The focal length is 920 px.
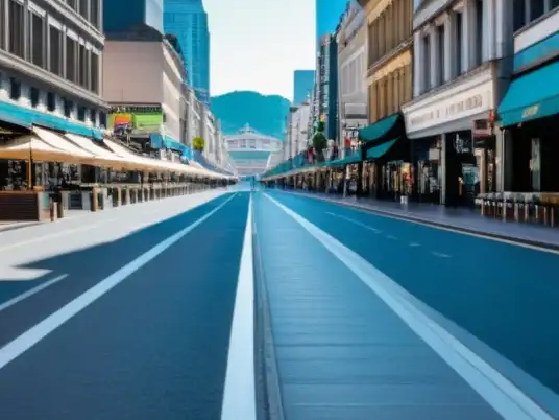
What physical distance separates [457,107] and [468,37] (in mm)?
3410

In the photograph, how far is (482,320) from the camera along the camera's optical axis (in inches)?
379

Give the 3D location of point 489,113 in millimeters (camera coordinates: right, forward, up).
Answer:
(8560, 37493, 3932)

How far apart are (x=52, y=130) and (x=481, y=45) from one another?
24.4 metres

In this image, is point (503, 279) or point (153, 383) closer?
point (153, 383)

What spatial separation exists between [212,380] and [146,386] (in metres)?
0.48

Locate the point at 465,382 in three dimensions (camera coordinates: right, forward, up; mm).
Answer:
(1330, 6628, -1232)

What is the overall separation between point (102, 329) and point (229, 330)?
1.24 meters

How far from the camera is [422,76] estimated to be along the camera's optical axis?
5281cm

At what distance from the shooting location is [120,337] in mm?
8534

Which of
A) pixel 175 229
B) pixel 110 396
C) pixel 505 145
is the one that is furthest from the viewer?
pixel 505 145

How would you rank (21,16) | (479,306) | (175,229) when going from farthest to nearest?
(21,16) > (175,229) > (479,306)

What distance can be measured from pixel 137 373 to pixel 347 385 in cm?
159

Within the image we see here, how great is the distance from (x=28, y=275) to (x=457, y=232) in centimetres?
1566

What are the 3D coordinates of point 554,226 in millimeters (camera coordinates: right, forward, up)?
(8414, 28267, -492)

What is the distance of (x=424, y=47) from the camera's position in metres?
52.6

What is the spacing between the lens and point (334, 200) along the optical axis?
75549 mm

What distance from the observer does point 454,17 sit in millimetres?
45500

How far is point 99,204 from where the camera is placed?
48.3 metres

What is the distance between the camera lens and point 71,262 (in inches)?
658

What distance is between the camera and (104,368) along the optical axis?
7.14 meters

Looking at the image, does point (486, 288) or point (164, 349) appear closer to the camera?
point (164, 349)

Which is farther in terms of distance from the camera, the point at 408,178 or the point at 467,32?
the point at 408,178
